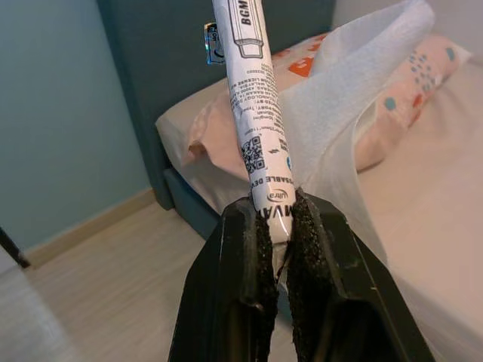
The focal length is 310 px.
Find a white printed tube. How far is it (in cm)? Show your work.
Pixel: (251, 98)
Endpoints: (235, 123), (281, 115)
Apparent size = √((281 − 235)² + (123 − 115)²) = 47 px
Physical size ≈ 1.6 cm
Distance from the camera = focal length × physical size ÷ apparent size = 310 × 1.6 ÷ 47 = 10.6 cm
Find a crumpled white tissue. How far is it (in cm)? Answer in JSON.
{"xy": [344, 98], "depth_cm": 11.9}
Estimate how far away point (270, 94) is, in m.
0.11
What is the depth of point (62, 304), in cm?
85.3
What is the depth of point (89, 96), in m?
0.83
